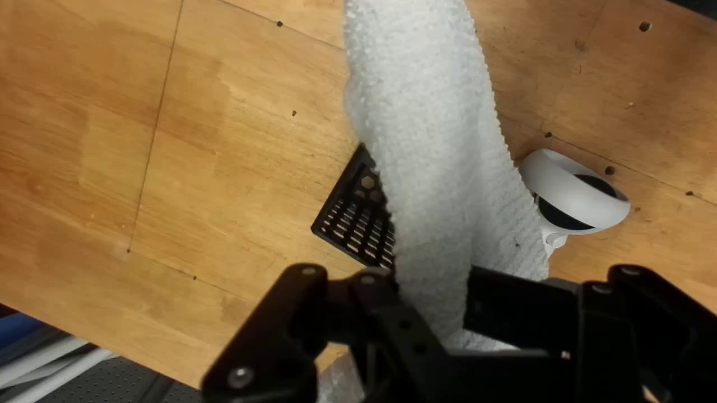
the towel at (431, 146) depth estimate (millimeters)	135
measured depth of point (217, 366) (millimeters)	89
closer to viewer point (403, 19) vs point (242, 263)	point (403, 19)
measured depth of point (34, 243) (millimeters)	510
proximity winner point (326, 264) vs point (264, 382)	point (264, 382)
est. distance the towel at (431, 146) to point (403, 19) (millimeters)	44
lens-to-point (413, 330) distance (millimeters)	95
